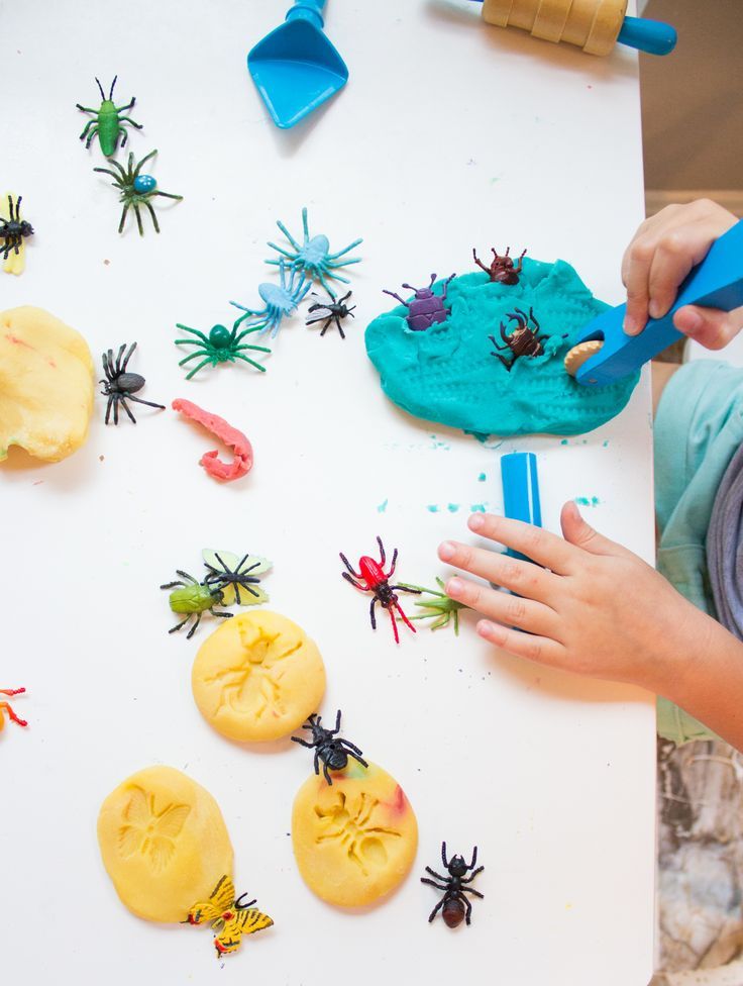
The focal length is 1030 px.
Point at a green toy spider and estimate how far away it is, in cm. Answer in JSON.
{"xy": [220, 346], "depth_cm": 51.5}
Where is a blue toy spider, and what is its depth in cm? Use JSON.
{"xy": [314, 255], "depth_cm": 52.2}
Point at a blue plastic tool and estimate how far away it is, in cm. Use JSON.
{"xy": [521, 490], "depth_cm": 50.1}
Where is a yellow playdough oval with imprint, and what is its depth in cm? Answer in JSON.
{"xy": [163, 844], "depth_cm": 47.7}
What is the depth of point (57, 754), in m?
0.49
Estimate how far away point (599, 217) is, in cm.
53.7
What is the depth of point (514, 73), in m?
0.55
